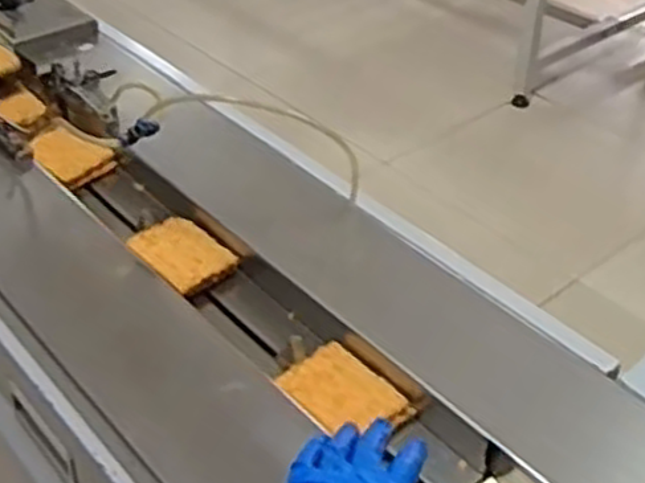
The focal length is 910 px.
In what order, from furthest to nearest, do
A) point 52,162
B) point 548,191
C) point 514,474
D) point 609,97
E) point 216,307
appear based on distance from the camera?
point 609,97 > point 548,191 > point 52,162 > point 216,307 > point 514,474

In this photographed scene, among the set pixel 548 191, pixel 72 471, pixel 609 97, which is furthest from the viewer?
pixel 609 97

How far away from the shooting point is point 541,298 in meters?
1.94

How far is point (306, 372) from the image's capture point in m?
0.75

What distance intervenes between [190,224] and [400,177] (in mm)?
1303

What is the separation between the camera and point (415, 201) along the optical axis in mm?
2099

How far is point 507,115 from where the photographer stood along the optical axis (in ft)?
8.91

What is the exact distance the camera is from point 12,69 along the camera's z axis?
1.11 meters

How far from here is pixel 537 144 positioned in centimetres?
260.4

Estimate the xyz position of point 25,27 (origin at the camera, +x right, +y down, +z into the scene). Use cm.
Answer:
(-38.3, -27.7, 114.9)

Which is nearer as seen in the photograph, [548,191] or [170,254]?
[170,254]

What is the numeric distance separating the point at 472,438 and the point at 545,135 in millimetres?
2081

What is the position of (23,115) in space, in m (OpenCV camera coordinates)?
(-0.358, -0.150, 1.069)

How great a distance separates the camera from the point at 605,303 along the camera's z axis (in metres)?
1.99

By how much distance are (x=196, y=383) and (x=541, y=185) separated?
1825mm

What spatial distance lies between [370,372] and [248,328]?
5.43 inches

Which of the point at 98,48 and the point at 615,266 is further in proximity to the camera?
the point at 615,266

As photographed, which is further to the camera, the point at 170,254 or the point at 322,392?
the point at 170,254

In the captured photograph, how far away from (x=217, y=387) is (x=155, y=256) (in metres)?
0.19

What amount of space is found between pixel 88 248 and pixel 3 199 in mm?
103

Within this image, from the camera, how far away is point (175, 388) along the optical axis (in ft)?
2.36

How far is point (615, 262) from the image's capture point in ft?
7.07

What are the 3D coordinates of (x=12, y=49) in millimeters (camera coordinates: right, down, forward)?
(-392, -243, 1126)
